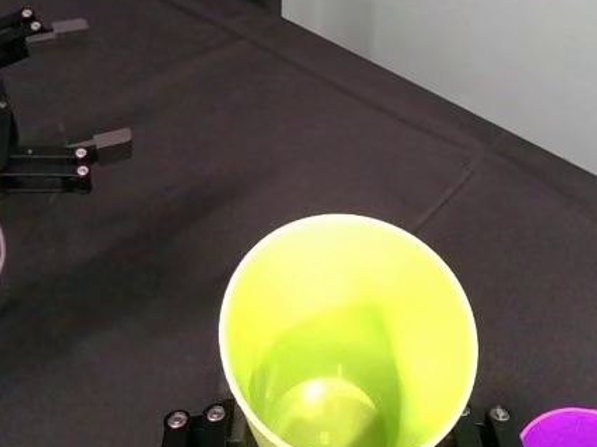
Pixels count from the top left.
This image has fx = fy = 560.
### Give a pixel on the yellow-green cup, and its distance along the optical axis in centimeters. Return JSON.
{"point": [349, 333], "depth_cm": 17.3}

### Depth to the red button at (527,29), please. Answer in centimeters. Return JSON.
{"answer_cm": null}

